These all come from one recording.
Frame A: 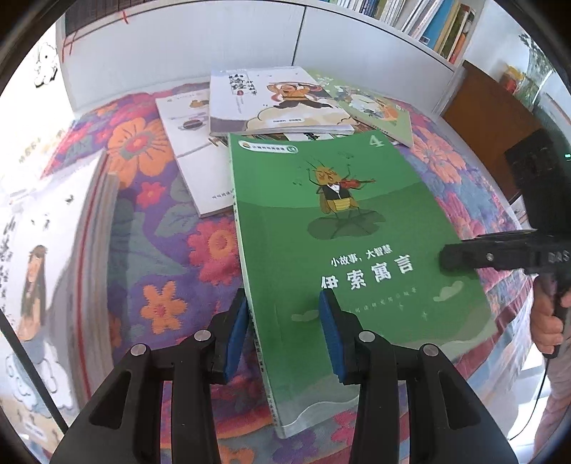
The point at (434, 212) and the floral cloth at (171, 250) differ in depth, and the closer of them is the floral cloth at (171, 250).
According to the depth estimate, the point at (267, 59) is 12.9 inches from the camera.
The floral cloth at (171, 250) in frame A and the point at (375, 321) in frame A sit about 5.5 inches from each other.
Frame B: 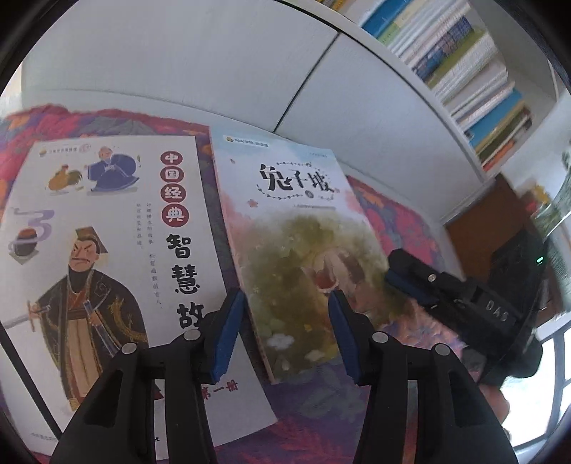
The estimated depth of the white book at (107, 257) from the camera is 3.6 inches.
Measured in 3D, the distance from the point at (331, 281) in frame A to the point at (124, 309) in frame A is 5.3 inches.
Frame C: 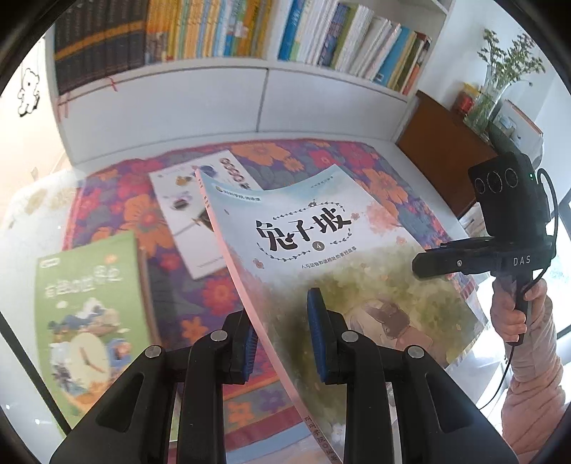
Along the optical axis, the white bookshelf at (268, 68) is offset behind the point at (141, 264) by 6.1 inches.
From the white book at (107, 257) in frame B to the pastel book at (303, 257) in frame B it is 5.3 inches.
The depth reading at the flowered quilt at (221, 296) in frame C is 9.8 inches.
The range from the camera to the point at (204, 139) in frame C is 17.5 inches.
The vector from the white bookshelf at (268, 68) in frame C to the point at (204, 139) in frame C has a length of 8.6 inches.
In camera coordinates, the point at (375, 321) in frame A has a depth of 4.8 inches.
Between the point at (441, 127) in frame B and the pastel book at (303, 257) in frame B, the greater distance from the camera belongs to the point at (441, 127) in frame B.
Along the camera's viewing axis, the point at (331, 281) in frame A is 5.4 inches out.
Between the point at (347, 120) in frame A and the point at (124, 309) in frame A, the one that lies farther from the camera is the point at (347, 120) in frame A.
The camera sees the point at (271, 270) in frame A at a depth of 5.3 inches.
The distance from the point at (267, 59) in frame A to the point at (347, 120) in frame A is 10.2 inches.
